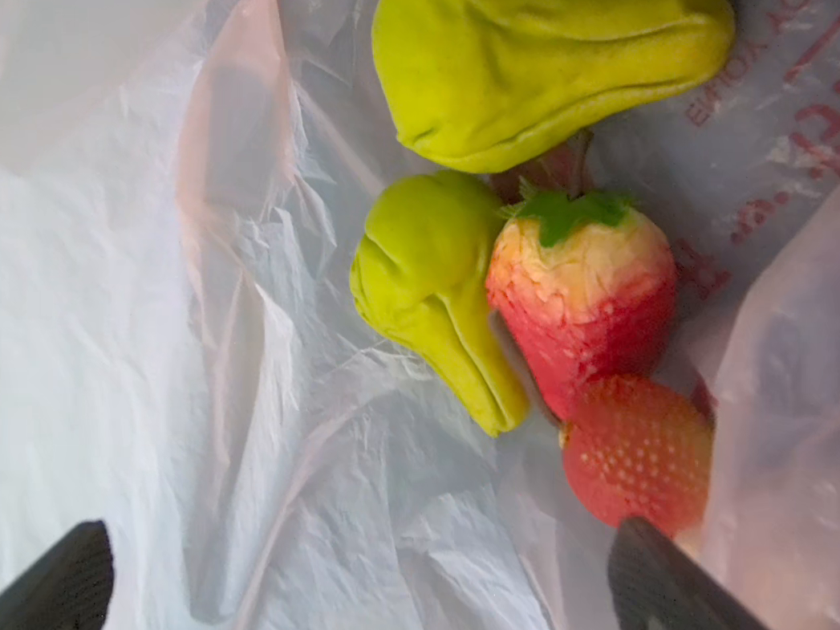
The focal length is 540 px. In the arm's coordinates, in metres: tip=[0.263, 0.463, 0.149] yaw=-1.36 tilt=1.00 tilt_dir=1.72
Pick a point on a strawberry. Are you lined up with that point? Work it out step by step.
Strawberry: pixel (584, 273)
Spot straight below the gripper: (642, 369)
Gap right in the image ≈ -0.017 m
Gap up in the image ≈ 0.021 m
Image right, in the arm's axes = (cos(yaw), sin(yaw)) = (cos(-1.36), sin(-1.36)) = (0.209, -0.978)
Image up, in the arm's axes = (-sin(yaw), cos(yaw)) = (0.978, 0.209)
Move = gap right * image right + gap up * image up = -0.017 * (0.209, -0.978) + 0.021 * (0.978, 0.209) = (0.017, 0.021) m
Target = tip + move = (0.263, 0.463) + (0.017, 0.021) = (0.280, 0.484) m
Distance to move = sqrt(0.017^2 + 0.021^2) = 0.027 m
Lined up (within 0.02 m)? 0.027 >= 0.02, so no
